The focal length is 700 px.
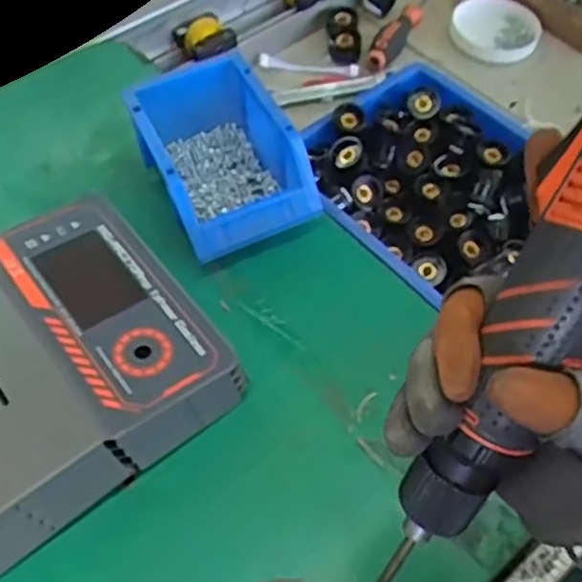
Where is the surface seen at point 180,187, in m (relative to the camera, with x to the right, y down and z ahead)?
(-0.079, -0.074, 0.503)

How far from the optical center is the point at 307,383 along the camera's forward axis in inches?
19.07

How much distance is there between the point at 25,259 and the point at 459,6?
0.61 m

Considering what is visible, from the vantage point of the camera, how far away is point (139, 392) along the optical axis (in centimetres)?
41.9

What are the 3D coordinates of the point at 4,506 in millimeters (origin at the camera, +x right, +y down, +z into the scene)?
(-151, 113, 378)

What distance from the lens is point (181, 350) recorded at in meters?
0.44

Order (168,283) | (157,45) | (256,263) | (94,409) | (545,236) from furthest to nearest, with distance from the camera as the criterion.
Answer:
(157,45), (256,263), (168,283), (94,409), (545,236)

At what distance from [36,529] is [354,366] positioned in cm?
22.1

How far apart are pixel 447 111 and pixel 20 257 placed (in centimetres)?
38.4

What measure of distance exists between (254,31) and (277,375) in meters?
0.46

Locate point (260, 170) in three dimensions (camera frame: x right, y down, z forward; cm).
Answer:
(-2.6, -10.2, 59.1)

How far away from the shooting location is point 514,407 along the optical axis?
0.23 metres

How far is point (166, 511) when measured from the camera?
1.465 ft

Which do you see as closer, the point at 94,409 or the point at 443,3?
the point at 94,409

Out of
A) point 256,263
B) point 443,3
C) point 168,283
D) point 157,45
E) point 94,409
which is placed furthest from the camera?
point 443,3

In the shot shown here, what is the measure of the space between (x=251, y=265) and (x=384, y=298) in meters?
0.10

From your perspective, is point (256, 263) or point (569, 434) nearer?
point (569, 434)

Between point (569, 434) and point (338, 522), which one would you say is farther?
point (338, 522)

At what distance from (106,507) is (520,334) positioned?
0.32 m

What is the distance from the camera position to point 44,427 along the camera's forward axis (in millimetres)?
398

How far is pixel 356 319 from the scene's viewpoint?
0.51 meters

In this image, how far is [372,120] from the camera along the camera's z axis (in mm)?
616

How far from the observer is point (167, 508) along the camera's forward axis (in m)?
0.45
